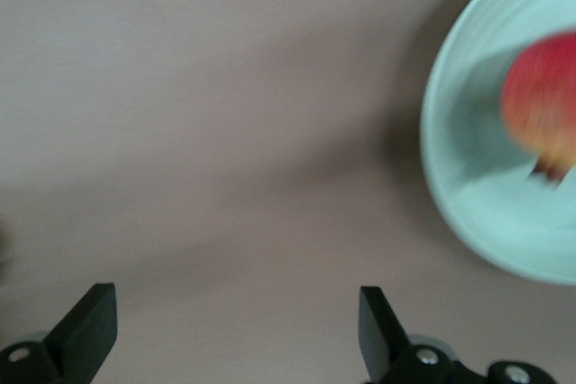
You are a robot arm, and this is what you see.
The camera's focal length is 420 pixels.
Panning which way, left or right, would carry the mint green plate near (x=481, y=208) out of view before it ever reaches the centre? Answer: left
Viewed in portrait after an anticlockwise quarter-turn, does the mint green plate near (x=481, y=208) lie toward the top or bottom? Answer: top
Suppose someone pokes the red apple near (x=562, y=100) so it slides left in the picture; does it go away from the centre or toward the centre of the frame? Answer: toward the centre
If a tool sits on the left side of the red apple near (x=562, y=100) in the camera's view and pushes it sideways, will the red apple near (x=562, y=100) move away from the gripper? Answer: yes
